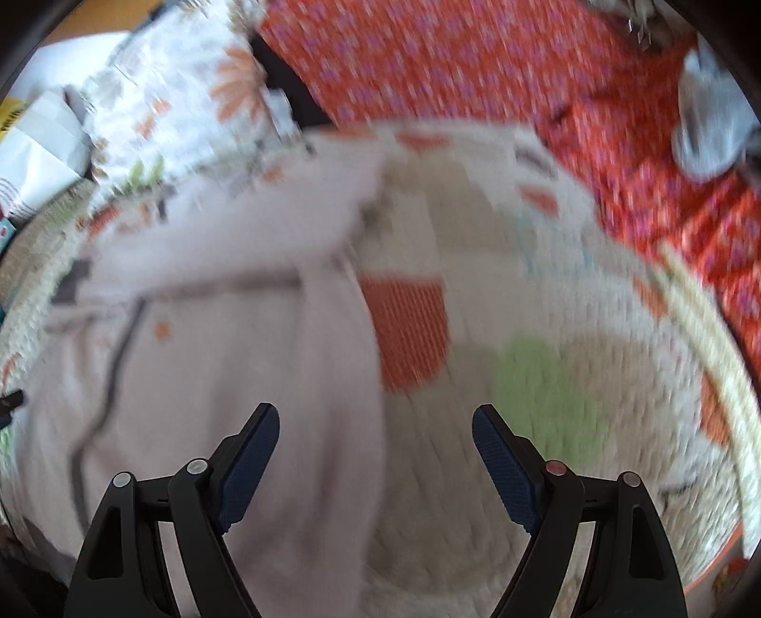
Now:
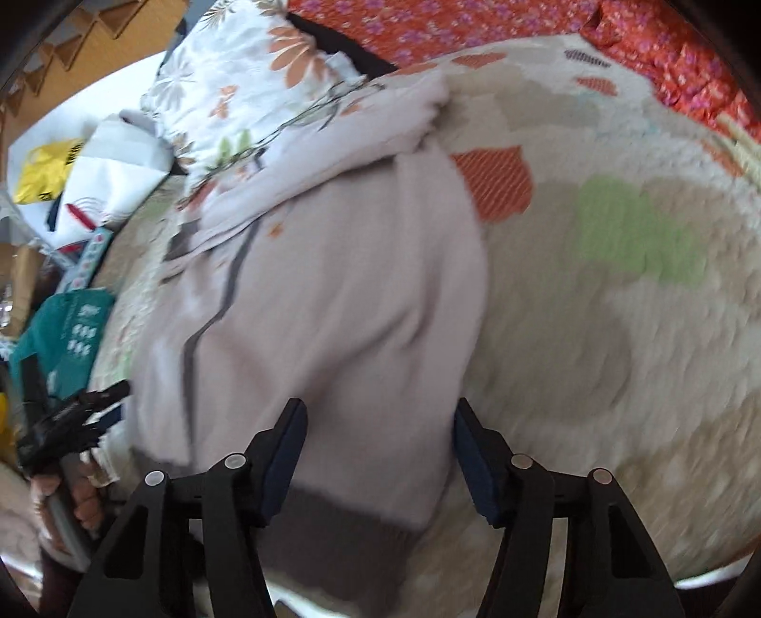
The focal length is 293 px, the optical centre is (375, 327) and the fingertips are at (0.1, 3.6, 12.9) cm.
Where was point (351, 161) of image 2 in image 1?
[254, 269]
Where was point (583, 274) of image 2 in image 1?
[482, 468]
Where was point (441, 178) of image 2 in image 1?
[350, 320]
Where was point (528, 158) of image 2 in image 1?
[449, 299]
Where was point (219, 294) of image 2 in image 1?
[100, 391]
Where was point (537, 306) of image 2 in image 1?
[435, 499]
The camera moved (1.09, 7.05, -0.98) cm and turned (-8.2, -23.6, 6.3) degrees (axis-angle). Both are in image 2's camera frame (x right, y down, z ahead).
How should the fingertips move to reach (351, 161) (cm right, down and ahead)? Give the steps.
Match in image 1: (254, 269)
Lens distortion: too large to triangulate
Depth ≈ 21.1 cm
Right of the camera ≈ -2.0 cm
Down from the camera ≈ -13.5 cm
From the fingertips = (right, down, depth) − fingertips = (-2.0, -13.5, 21.1) − (0.1, 3.6, 12.9) = (-2.1, -17.1, 8.2) cm
If I closed now, would that point be between the fingertips? no
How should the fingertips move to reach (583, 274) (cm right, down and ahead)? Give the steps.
Match in image 1: (482, 468)
Lens distortion: too large to triangulate
Depth ≈ 11.6 cm
Right of the camera ≈ 10.2 cm
Down from the camera ≈ -2.6 cm
From the fingertips = (right, down, depth) − fingertips = (10.2, -2.6, 11.6) − (0.1, 3.6, 12.9) = (10.1, -6.2, -1.3) cm
If I closed now, would that point be between the fingertips? no
